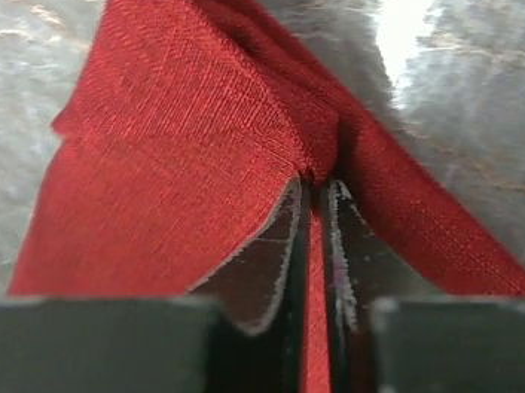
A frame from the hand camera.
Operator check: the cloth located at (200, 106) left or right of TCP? left
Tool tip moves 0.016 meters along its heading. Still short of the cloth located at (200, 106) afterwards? yes
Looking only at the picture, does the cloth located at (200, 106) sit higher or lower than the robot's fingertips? higher
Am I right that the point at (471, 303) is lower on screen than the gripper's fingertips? yes
